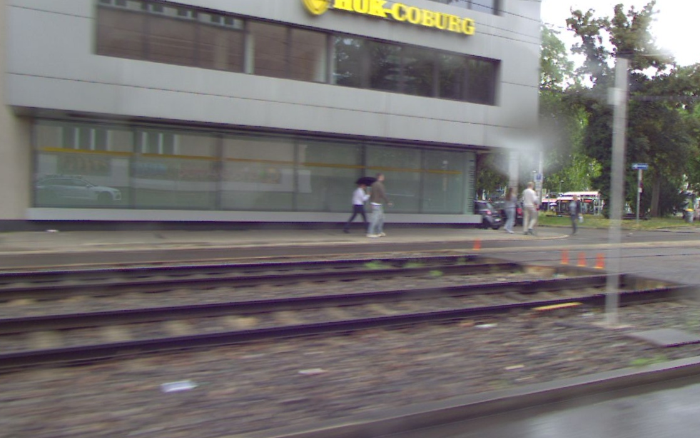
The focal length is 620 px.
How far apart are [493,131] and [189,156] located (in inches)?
402

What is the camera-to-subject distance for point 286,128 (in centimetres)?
1921

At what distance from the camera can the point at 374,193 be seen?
64.5 ft

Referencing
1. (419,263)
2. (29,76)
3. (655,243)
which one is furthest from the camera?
(655,243)

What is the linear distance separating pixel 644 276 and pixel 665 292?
1.13 meters

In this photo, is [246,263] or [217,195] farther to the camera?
[217,195]

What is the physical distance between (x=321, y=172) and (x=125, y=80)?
24.9ft

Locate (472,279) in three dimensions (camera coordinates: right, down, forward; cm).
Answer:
(216, 102, 1072)

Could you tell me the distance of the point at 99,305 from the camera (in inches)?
279

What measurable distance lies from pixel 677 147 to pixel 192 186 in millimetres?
31085

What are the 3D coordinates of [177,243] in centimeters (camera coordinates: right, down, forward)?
(-429, 57, 1614)

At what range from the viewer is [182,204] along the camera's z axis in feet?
64.7

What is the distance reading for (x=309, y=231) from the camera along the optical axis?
19.4m

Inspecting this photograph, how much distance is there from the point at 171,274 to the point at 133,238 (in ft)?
23.7

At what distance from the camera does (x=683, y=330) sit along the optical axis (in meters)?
6.38

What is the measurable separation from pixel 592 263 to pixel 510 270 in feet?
5.64

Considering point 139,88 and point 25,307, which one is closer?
point 25,307

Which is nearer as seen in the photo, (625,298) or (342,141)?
(625,298)

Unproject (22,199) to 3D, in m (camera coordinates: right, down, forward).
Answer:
(-9.00, -0.55, 18.15)

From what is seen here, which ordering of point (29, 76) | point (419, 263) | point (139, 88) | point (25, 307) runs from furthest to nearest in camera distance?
1. point (139, 88)
2. point (29, 76)
3. point (419, 263)
4. point (25, 307)

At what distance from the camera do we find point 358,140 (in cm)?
2239

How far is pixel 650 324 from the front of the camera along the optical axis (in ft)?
21.6

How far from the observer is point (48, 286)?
8.83 m
